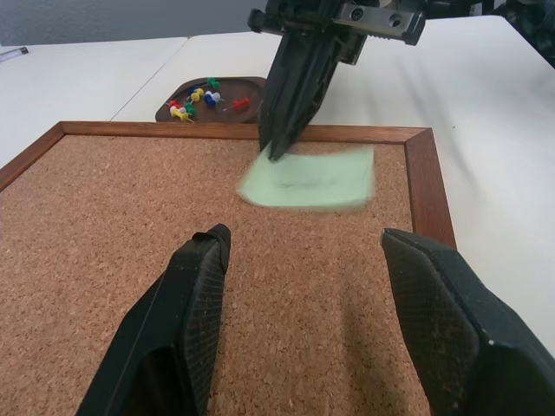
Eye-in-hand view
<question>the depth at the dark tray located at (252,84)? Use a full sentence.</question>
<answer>The distance between the lens and the dark tray located at (252,84) is 31.2cm.</answer>
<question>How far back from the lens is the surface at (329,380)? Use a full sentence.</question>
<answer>Along the camera's viewing axis, the surface at (329,380) is 11.9cm out.</answer>
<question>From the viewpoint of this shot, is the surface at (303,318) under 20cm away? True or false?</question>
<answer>True.</answer>
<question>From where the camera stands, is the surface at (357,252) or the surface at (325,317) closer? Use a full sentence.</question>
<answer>From the camera's viewpoint, the closer of the surface at (357,252) and the surface at (325,317) is the surface at (325,317).</answer>
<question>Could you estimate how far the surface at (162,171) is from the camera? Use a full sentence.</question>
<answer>The range from the camera to the surface at (162,171) is 22.1cm.</answer>
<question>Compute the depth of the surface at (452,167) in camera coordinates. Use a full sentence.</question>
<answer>The estimated depth of the surface at (452,167) from the camera is 21.7cm.</answer>
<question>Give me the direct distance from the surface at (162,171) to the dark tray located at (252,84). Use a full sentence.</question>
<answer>The surface at (162,171) and the dark tray located at (252,84) sit about 13.8cm from each other.</answer>
